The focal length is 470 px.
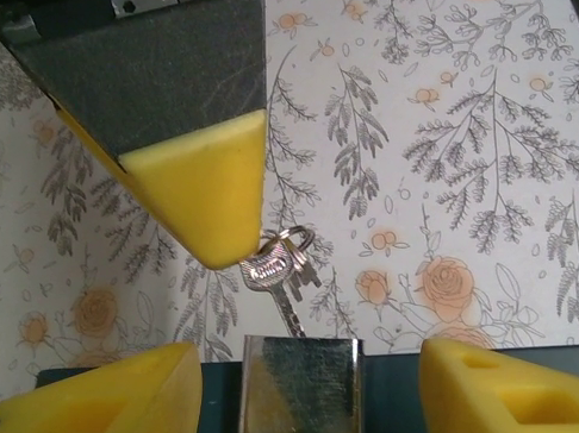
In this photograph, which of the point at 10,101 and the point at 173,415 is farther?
the point at 10,101

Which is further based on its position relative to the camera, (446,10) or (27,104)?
(27,104)

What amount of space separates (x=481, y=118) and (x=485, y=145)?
19 mm

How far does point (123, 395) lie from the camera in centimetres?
7.2

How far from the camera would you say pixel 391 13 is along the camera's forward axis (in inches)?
12.43

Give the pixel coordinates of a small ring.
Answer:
(294,245)

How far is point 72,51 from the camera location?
0.332 feet

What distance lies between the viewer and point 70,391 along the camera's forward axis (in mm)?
73

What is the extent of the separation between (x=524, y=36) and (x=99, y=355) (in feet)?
1.07

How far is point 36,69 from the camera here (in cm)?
9.9

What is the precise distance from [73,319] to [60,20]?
0.21 m

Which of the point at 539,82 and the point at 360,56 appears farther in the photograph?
the point at 360,56

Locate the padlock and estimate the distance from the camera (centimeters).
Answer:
(299, 394), 10.4 centimeters

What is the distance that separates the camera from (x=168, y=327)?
26.5 cm

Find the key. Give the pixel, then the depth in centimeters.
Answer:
[274,278], 12.6 centimeters

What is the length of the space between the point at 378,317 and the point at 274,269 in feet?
0.45

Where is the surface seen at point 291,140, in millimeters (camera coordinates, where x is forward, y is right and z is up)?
(293, 1, 48)

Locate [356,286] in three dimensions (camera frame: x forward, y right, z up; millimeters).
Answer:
(254, 37, -38)

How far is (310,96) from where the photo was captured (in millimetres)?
303

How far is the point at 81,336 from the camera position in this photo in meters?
0.27
